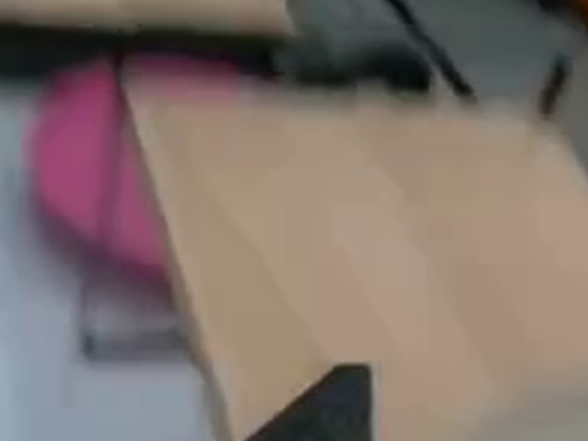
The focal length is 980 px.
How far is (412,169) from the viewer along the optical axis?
1.260 ft

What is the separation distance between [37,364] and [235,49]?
1.014 feet

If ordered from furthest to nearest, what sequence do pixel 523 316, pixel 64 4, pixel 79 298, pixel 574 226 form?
pixel 64 4 → pixel 79 298 → pixel 574 226 → pixel 523 316

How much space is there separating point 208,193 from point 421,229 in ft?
0.260

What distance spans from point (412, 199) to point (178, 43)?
0.344m

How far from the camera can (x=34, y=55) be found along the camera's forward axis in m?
0.620

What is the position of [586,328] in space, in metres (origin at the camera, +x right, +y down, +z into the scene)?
(0.103, 0.038, 0.332)

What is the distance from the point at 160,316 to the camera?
0.485m

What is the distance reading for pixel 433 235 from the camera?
1.168 feet

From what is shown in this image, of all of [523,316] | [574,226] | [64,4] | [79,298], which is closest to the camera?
[523,316]

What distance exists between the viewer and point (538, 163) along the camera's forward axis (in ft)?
1.353

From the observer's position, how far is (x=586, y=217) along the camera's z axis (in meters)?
0.390

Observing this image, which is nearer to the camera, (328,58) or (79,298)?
(79,298)

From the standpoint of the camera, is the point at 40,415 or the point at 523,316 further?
the point at 40,415

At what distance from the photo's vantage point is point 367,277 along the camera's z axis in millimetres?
327

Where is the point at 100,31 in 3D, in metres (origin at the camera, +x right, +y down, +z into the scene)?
(-0.126, -0.125, 0.659)

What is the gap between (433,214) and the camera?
0.366 metres

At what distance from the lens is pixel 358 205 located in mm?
357

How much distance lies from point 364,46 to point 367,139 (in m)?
0.331

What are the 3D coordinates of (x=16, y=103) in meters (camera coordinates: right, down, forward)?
(-0.164, -0.070, 0.599)

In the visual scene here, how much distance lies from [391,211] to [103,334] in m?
0.175

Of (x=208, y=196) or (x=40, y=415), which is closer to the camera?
(x=208, y=196)

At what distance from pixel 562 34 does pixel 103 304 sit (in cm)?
280.1
